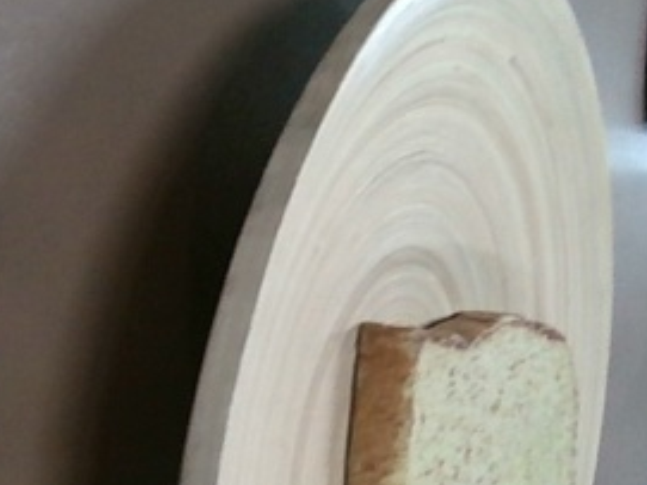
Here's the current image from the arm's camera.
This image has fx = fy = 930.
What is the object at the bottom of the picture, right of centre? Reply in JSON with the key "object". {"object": "bread"}
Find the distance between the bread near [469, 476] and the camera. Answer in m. 0.313 metres from the camera.
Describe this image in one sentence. A piece of bread with a brown crust and a pale, speckled inside is on a round, pale plate with curved streaks, against a dull brownish-grey background.
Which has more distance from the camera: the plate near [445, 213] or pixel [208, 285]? It's the plate near [445, 213].
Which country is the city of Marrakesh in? Morocco
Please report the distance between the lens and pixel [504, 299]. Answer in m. I'd say 0.375 metres.
